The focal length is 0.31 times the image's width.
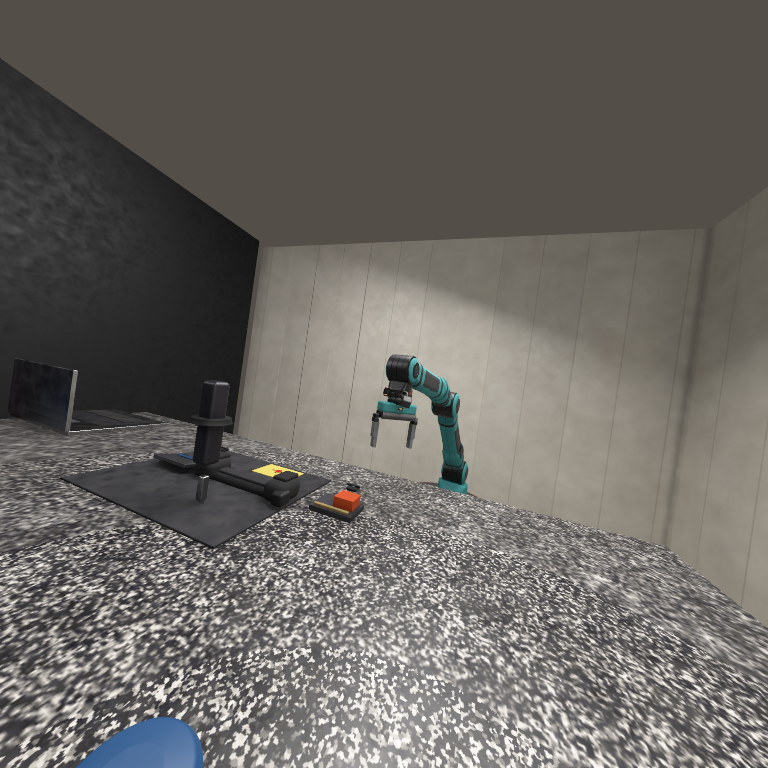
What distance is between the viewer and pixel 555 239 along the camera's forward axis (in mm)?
2143

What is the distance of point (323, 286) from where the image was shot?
2.827 metres

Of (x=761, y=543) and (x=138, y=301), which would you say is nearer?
(x=761, y=543)

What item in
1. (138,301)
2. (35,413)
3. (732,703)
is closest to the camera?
(732,703)

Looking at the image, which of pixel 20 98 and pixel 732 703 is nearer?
pixel 732 703

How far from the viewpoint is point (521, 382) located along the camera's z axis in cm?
218.0

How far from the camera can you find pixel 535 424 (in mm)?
2134

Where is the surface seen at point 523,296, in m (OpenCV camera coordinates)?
(1.124, -0.705, 2.201)

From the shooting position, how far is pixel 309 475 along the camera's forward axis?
0.924 meters

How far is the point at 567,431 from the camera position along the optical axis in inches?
81.18

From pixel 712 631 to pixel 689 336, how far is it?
2.168 meters

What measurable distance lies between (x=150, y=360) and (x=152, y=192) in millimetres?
1243

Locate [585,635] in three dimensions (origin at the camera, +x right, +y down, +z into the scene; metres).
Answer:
(0.318, 0.398, 0.432)

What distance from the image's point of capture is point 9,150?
55.99 inches

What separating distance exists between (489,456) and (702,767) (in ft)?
6.658

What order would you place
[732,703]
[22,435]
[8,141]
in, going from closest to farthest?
[732,703] < [22,435] < [8,141]

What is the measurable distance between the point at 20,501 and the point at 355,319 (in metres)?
2.344

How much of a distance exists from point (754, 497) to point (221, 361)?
3775mm

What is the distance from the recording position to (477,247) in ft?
7.663

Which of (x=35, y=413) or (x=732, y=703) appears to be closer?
(x=732, y=703)

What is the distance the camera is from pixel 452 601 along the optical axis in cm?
46.4

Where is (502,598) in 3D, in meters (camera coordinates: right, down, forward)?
(0.211, 0.382, 0.487)

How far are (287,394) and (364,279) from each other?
1433 mm
